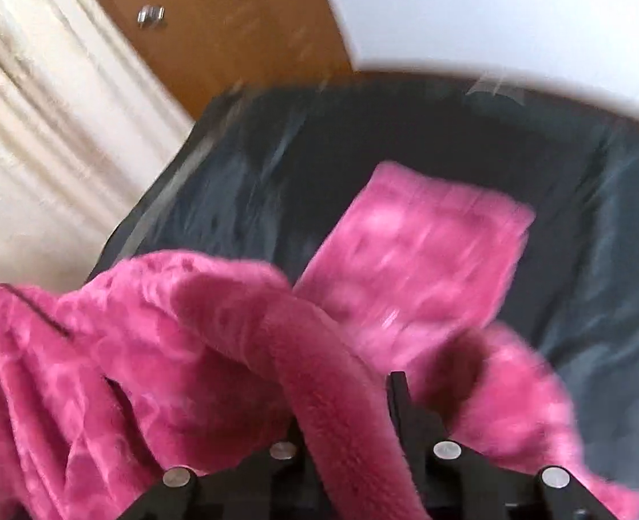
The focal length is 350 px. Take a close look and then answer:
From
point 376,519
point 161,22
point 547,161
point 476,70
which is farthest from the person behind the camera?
point 476,70

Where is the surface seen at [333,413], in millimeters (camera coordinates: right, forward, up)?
(3, 75, -35)

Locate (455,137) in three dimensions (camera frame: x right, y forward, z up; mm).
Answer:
(137, 333, 129)

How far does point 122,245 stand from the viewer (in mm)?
491

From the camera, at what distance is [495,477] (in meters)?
0.058

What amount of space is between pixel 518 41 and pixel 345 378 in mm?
1559

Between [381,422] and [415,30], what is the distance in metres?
1.718

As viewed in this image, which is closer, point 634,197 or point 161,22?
point 634,197

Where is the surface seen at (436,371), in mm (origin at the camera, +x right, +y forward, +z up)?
(66, 187, -63)

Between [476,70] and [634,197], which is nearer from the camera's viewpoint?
[634,197]

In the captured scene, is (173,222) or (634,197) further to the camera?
(173,222)

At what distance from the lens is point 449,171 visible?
0.312 meters

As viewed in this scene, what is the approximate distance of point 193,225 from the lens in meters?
0.435

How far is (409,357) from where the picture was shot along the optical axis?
20.1 centimetres

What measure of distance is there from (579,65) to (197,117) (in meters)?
1.482

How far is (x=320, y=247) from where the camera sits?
0.316 meters

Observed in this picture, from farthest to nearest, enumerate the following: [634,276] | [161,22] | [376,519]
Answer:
1. [161,22]
2. [634,276]
3. [376,519]

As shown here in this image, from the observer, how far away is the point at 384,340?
0.217 meters

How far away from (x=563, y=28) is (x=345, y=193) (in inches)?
51.08

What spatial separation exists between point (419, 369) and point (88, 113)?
3.265ft

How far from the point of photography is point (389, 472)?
63 millimetres

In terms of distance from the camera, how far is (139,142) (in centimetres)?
88.9

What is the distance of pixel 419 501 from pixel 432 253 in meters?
0.224
